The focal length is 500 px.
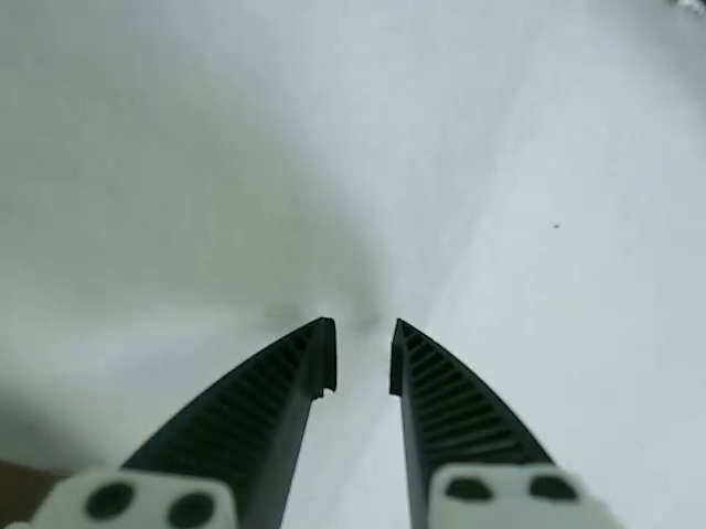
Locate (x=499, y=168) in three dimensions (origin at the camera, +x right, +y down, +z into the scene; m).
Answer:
(0.043, -0.025, 0.141)

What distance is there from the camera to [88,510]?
7.1 centimetres

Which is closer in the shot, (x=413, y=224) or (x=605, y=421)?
(x=413, y=224)

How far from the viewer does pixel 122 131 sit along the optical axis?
0.396 ft

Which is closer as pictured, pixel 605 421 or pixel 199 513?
pixel 199 513

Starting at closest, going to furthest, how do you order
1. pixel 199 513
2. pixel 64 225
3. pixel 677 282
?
pixel 199 513
pixel 64 225
pixel 677 282

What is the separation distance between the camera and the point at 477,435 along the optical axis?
0.09 m

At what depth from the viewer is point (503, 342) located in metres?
0.16

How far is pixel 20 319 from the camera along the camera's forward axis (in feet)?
0.42

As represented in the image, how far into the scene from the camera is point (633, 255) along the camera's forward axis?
6.26 inches

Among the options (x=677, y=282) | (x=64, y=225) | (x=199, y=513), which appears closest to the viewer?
(x=199, y=513)

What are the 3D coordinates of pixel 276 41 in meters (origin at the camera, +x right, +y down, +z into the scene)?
(-0.017, -0.052, 0.121)

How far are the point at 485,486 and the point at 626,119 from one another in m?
0.12

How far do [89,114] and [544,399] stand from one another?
161 millimetres

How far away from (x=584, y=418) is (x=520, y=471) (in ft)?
0.38

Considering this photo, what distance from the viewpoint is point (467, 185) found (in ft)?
0.46

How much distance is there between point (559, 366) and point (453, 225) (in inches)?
2.59

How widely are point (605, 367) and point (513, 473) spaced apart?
0.11 meters

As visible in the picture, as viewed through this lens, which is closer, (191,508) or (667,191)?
(191,508)

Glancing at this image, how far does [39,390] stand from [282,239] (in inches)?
3.06

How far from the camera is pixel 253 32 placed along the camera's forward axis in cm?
12.0

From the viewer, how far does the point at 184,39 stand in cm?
11.7

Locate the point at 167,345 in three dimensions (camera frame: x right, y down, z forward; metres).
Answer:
(-0.050, 0.024, 0.139)
